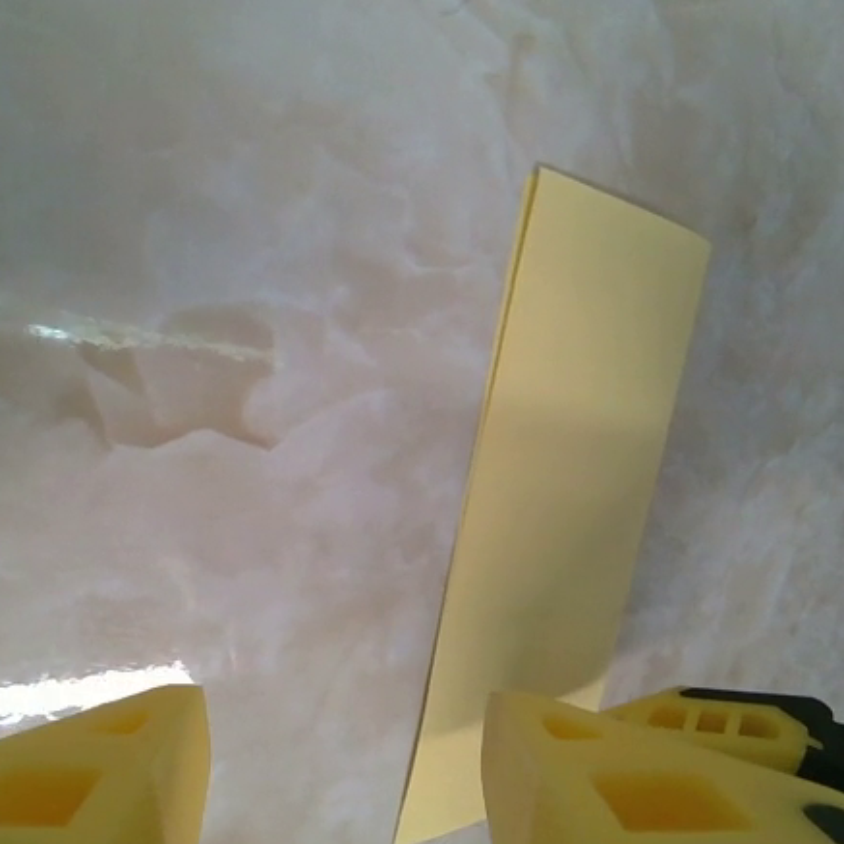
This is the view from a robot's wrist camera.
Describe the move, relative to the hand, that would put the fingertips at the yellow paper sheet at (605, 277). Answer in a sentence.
Move the gripper 7.4 cm to the right, 2.0 cm up and 14.8 cm forward.

